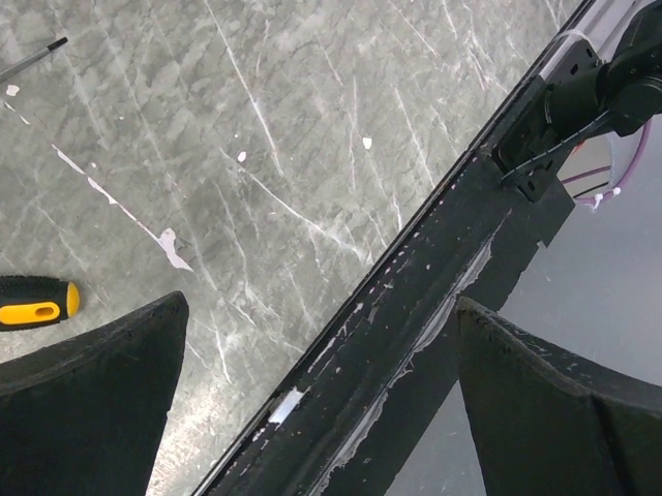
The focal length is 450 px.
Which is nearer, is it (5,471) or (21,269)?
(5,471)

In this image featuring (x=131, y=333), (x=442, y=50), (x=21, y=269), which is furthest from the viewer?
(x=442, y=50)

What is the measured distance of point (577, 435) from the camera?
0.233ft

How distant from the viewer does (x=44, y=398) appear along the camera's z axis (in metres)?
0.08

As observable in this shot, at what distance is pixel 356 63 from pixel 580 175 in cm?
27.8

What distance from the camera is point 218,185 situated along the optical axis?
1.046 ft

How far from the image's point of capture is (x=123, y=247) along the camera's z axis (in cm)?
29.1

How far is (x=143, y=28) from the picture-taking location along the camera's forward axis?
0.30 metres

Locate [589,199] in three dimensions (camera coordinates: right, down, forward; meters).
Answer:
(0.280, -0.052, 0.477)

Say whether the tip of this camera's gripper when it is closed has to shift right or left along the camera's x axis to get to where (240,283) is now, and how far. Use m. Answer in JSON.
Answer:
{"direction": "left", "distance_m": 0.061}

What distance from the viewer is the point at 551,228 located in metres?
0.45

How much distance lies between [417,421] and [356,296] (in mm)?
118

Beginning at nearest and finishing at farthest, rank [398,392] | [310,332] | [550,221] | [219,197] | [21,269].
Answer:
[21,269], [219,197], [310,332], [398,392], [550,221]

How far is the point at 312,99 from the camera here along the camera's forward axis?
0.35 m

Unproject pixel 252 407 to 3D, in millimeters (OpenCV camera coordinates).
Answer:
(-56, 114, 319)

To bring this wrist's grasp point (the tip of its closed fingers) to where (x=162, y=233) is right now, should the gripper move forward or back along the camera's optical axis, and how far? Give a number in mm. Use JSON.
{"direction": "forward", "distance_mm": 152}

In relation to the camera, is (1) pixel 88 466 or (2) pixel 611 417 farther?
(1) pixel 88 466

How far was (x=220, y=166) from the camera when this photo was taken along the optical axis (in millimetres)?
321

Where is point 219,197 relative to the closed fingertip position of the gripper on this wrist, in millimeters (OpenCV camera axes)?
(-75, -54, 169)

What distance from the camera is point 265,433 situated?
32.0cm

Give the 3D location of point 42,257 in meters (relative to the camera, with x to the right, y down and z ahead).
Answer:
(-0.175, 0.006, 0.272)

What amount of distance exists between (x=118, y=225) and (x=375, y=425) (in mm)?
241

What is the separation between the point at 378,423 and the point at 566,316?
237 millimetres

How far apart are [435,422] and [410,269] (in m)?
0.13

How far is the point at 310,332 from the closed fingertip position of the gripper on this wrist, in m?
0.20

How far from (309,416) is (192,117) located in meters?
0.23

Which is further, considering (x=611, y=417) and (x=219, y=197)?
(x=219, y=197)
